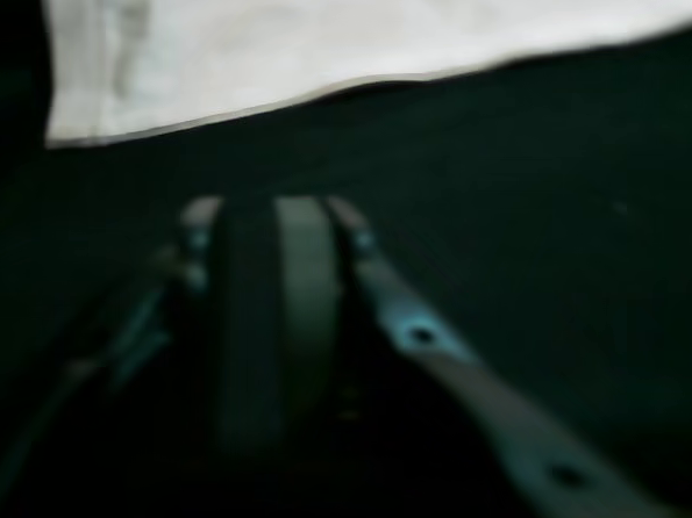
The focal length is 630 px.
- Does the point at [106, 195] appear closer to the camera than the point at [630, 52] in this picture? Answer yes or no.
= no
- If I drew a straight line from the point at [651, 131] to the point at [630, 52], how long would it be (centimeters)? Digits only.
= 2.4
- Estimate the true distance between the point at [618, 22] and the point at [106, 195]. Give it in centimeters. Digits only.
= 16.2
